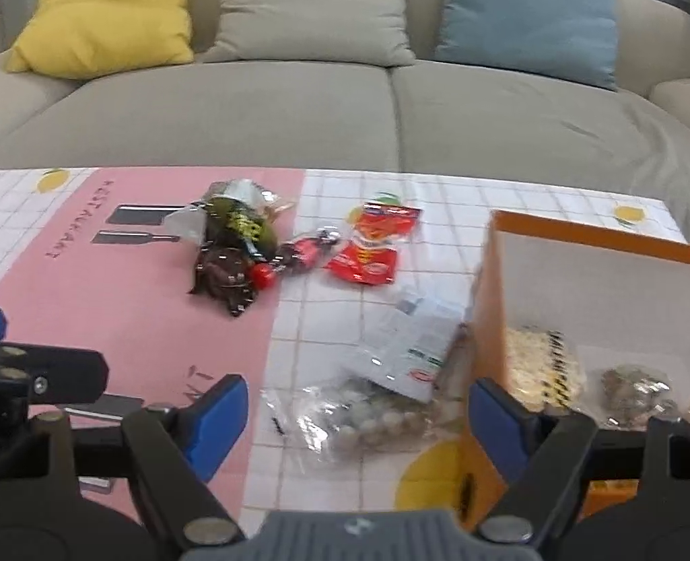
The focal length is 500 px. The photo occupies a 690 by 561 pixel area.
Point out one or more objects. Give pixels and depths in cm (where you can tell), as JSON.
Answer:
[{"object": "orange box", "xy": [664, 259], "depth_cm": 31.4}, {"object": "clear bag", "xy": [367, 414]}]

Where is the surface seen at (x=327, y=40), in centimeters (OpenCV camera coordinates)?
(-3.8, -49.0, 95.5)

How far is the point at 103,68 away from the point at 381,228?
0.81m

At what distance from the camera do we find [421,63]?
1009mm

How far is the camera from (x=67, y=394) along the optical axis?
0.14m

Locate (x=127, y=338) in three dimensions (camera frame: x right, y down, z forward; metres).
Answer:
(-0.172, 0.047, 0.374)

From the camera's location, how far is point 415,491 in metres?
0.28

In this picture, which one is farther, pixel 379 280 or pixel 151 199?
pixel 151 199

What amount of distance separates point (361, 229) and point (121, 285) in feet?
0.77

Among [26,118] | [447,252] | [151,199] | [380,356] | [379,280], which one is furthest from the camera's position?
[26,118]

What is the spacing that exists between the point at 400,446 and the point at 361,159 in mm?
445

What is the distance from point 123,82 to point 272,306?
2.388ft

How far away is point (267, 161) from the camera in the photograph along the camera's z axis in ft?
2.12

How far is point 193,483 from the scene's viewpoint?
0.223 ft

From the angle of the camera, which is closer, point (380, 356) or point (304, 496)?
point (304, 496)

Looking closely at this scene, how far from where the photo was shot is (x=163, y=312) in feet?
1.31

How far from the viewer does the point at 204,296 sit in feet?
1.36

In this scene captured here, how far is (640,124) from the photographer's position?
794mm
